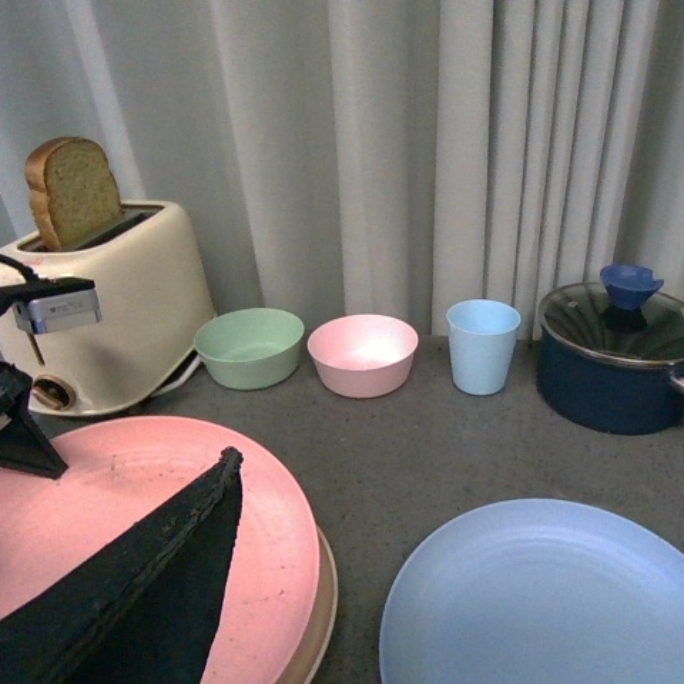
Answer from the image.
Question: Figure out whether the light blue round plate seen at (x=567, y=607) lies left or right of the hand. Tell me briefly.
Answer: Right, that's it.

